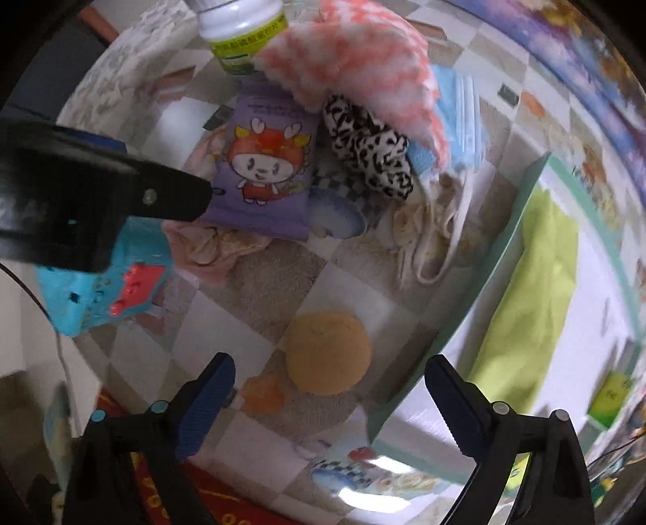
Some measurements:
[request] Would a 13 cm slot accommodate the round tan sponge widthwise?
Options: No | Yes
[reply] Yes
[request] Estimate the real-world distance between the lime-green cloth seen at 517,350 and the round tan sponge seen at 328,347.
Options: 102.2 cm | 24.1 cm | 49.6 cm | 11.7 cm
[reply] 11.7 cm
